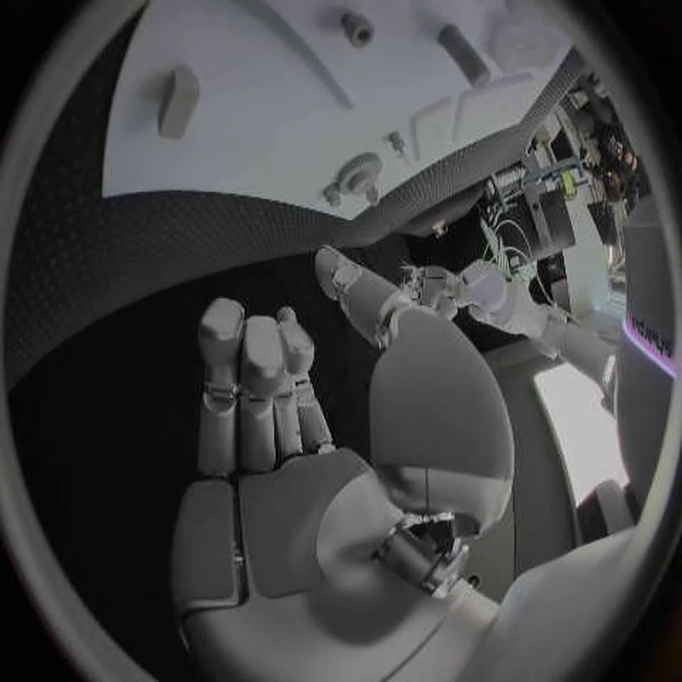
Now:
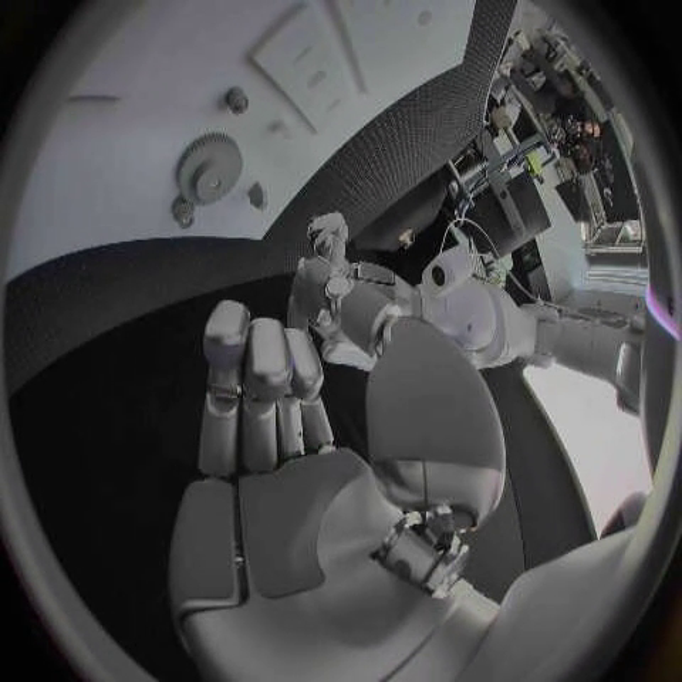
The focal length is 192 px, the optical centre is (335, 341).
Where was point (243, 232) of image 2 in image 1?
[346, 214]
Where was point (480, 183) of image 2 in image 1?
[515, 191]
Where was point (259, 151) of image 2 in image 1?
[385, 167]
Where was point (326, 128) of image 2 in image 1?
[424, 158]
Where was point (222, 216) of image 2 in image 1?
[343, 202]
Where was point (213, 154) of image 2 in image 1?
[369, 167]
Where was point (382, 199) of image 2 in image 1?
[434, 199]
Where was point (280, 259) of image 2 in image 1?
[348, 237]
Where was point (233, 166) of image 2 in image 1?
[375, 177]
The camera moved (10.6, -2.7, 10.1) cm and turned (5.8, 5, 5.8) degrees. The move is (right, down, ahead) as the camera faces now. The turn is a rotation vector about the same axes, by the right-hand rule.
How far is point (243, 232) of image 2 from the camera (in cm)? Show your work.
Match in image 1: (346, 214)
Lens distortion: too large to triangulate
Depth: about 24.3 cm
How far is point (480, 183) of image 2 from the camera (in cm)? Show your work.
Match in image 1: (515, 191)
Lens distortion: too large to triangulate
Depth: about 74.1 cm
